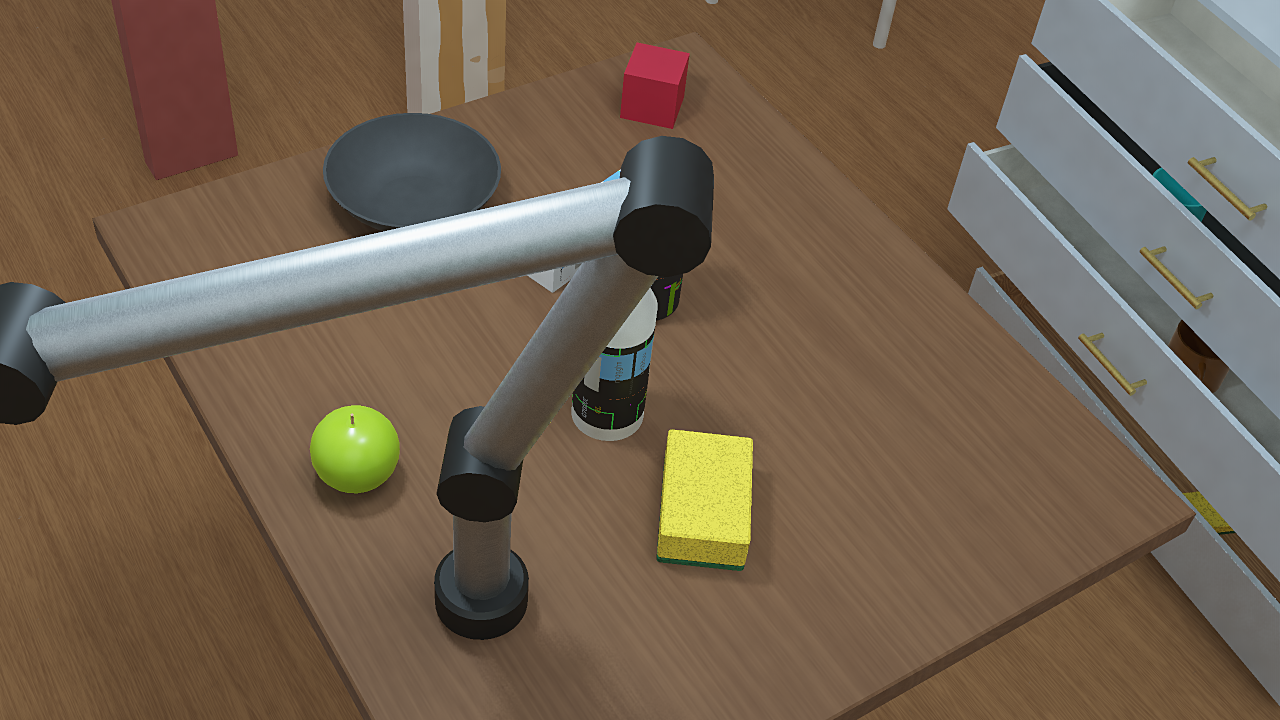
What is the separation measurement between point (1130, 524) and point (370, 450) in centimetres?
63.0

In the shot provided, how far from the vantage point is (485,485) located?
984mm

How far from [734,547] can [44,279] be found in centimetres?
178.6

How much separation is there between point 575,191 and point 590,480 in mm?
448

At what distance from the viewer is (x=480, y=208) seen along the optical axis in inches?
54.56

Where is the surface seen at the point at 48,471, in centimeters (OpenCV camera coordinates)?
(-90.3, 17.0, 227.1)

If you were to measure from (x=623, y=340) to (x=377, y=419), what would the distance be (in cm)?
20.4

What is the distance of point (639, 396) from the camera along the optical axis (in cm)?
123.3

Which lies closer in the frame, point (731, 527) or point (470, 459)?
point (470, 459)

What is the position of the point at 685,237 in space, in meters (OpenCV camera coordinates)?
(0.025, -0.067, 0.811)

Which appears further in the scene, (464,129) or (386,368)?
(464,129)

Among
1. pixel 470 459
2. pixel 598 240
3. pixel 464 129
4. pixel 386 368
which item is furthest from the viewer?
pixel 464 129

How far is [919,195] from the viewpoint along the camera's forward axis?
2.882 meters

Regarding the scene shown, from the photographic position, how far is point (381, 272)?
2.658 feet

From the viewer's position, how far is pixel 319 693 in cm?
205.5

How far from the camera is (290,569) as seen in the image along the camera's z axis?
1147mm

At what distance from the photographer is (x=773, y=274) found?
55.65 inches

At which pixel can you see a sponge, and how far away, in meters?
(706, 500), 1.175 meters
